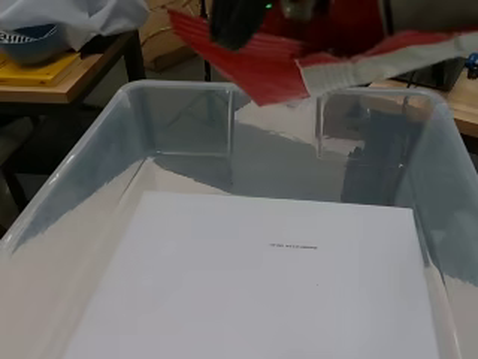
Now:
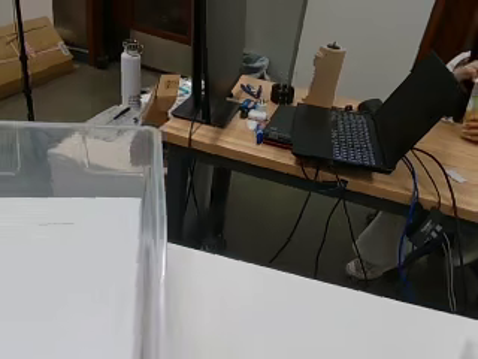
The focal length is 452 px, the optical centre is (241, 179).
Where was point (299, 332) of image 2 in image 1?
out of view
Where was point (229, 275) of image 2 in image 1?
out of view
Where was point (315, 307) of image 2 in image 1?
out of view
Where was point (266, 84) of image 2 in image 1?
out of view
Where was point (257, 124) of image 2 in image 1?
out of view
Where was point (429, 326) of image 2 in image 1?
out of view
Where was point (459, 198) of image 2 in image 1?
out of view
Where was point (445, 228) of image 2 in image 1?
out of view
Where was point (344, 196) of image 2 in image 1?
out of view
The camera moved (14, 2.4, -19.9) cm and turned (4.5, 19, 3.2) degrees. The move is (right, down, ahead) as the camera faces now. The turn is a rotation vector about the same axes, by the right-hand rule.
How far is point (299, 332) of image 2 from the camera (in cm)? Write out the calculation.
Match in image 1: out of view, so can't triangulate
Estimated depth ≈ 62.5 cm
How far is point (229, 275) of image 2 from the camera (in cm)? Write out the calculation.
Match in image 1: out of view, so can't triangulate
Estimated depth ≈ 69.5 cm
